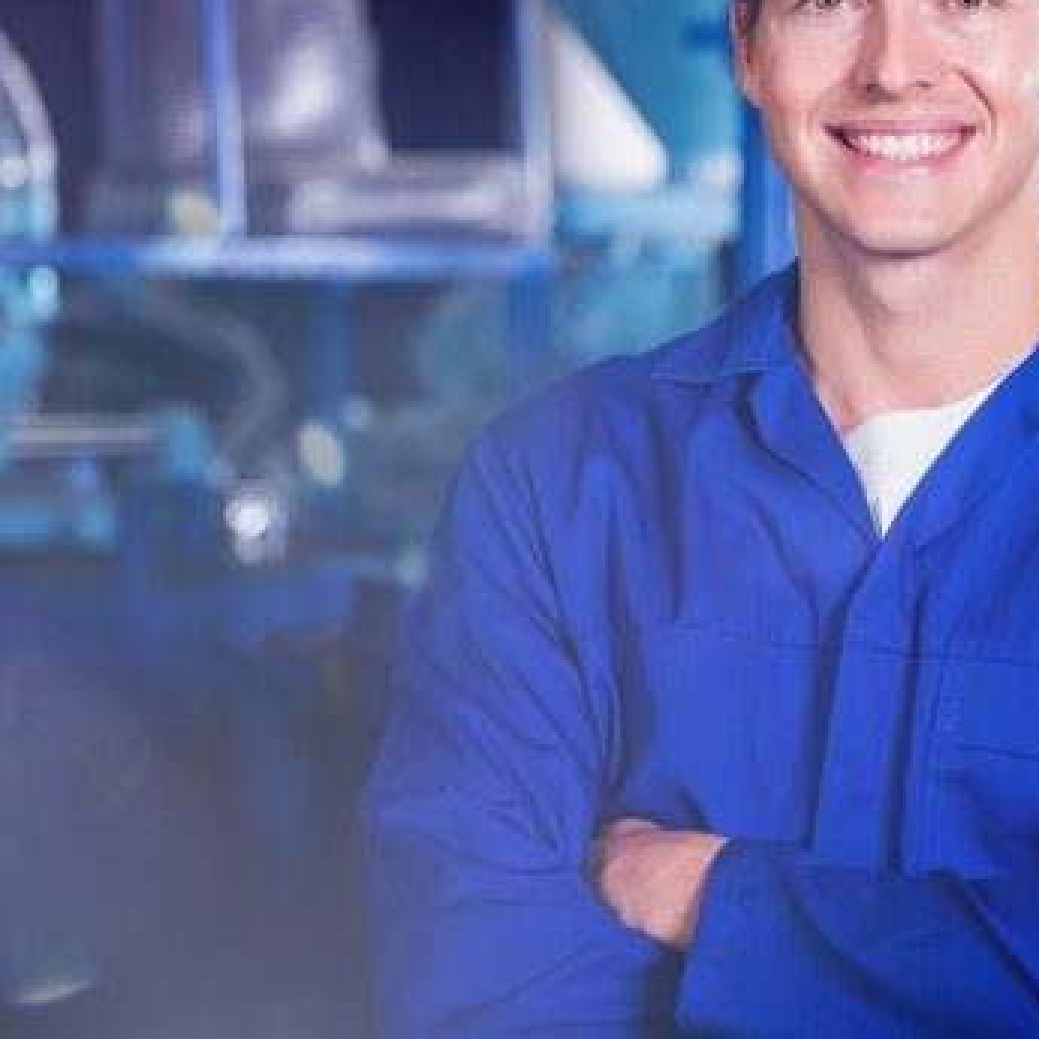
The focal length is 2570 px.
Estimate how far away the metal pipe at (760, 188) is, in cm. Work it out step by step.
Opposite edges: (752, 108), (743, 291)
Real span ~ 16.0 cm
Span in pixels = sqrt((752 - 743)**2 + (291 - 108)**2) = 183 px
Distance = focal length * real span / span in pixels = 2570 * 16.0 / 183 = 224.7 cm
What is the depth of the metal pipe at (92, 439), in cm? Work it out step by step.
Opposite edges: (6, 437), (159, 434)
Real span ~ 23.7 cm
Span in pixels = sqrt((159 - 6)**2 + (437 - 434)**2) = 153 px
Distance = focal length * real span / span in pixels = 2570 * 23.7 / 153 = 398.1 cm
